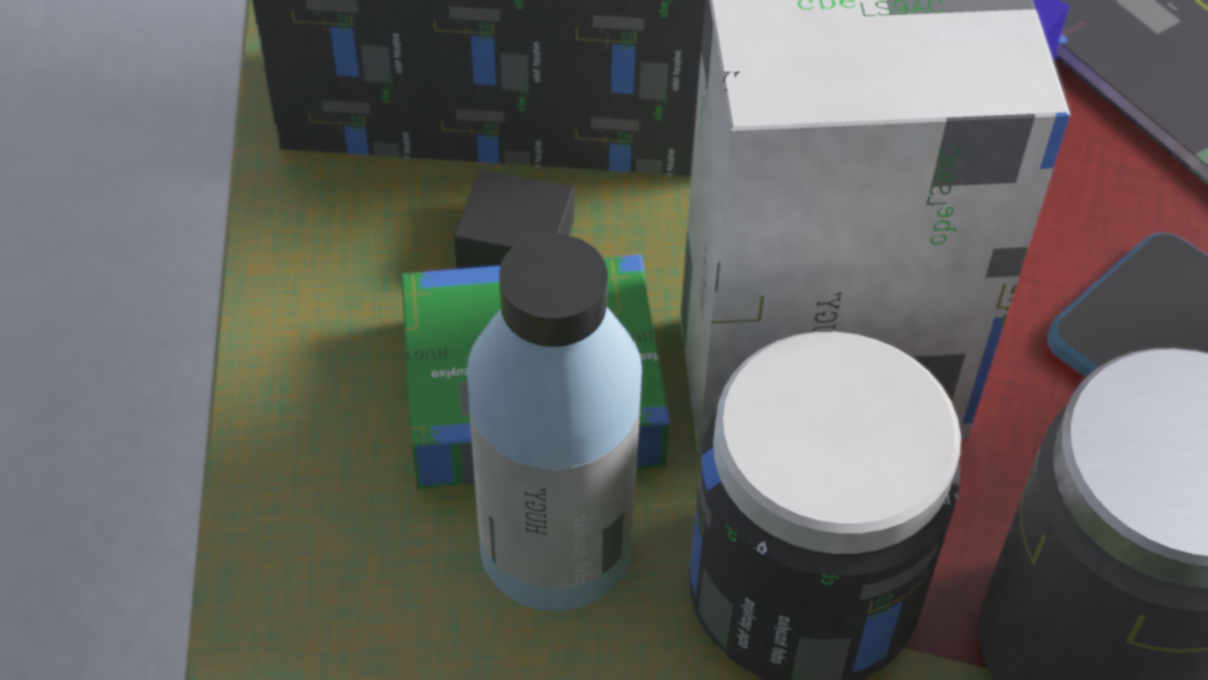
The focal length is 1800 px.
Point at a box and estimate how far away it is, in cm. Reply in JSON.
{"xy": [864, 181], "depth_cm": 52.1}
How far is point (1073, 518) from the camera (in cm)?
49.5
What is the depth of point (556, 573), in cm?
57.1
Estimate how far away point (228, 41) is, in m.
1.69
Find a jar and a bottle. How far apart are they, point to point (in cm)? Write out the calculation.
Jar: pixel (822, 507), depth ≈ 50.1 cm
Bottle: pixel (554, 428), depth ≈ 51.0 cm
Gap in the image plane ≈ 7.8 cm
Depth gap = 51.0 - 50.1 = 0.9 cm
Total distance = sqrt(gap in the image plane^2 + depth gap^2) = sqrt(7.8^2 + 0.9^2) = 7.9 cm
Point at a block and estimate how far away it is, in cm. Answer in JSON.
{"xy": [509, 216], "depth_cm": 66.8}
